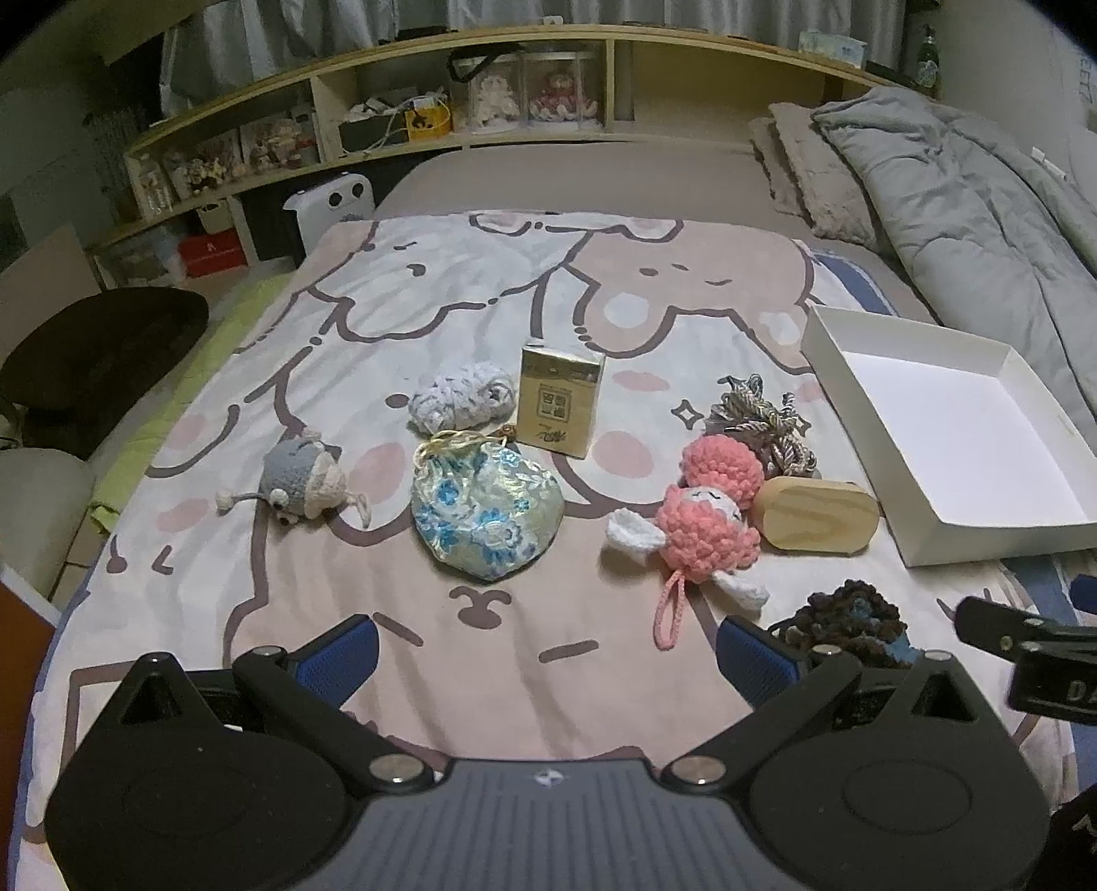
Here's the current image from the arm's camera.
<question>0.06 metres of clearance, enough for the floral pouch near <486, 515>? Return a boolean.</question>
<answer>false</answer>
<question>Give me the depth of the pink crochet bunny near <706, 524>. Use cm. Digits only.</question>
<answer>27.4</answer>
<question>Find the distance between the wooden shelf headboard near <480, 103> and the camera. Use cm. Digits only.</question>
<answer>95.4</answer>
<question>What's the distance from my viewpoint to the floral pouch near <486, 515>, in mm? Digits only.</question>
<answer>296</answer>
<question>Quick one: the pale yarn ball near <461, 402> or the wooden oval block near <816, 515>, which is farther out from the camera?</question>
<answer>pale yarn ball</answer>
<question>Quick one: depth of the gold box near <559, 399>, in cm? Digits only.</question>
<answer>33.9</answer>
